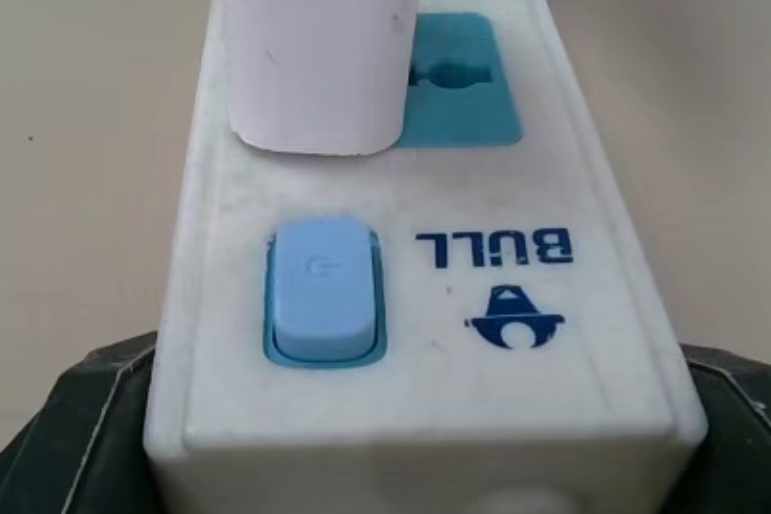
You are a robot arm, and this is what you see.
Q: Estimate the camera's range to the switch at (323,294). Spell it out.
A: Eight centimetres
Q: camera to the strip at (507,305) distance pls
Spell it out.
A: Eight centimetres
